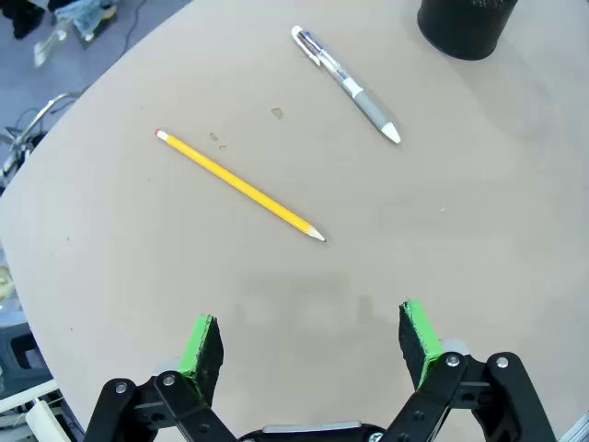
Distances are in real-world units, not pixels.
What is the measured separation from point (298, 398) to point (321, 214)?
0.146m

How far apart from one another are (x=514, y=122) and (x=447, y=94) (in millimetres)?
65

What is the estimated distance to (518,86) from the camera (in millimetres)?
233

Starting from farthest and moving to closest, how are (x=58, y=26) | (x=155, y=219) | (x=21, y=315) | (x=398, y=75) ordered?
(x=58, y=26) > (x=21, y=315) > (x=155, y=219) > (x=398, y=75)

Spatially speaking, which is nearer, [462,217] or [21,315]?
[462,217]

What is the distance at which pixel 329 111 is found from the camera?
0.853ft

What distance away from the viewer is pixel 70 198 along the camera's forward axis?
299 mm

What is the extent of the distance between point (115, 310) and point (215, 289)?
0.358ft

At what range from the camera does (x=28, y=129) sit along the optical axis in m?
1.236

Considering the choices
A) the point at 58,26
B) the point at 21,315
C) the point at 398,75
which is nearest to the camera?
the point at 398,75

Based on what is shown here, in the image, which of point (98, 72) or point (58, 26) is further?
point (58, 26)

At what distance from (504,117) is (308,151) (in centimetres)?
17.2

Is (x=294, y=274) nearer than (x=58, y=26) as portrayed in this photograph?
Yes

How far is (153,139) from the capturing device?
28.7 cm

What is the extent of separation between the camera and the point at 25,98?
1560mm

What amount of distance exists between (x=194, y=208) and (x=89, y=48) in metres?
1.904

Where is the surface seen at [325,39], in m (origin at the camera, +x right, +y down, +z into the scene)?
(0.028, -0.168, 0.269)

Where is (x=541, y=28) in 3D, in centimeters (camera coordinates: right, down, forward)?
(25.8, -20.5, 23.2)

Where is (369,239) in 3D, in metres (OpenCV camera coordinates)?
(0.056, 0.011, 0.244)

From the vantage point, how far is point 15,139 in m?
1.227

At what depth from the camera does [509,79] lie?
0.772 ft

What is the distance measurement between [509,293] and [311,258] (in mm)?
160

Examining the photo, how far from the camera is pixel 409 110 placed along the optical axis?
0.249 metres
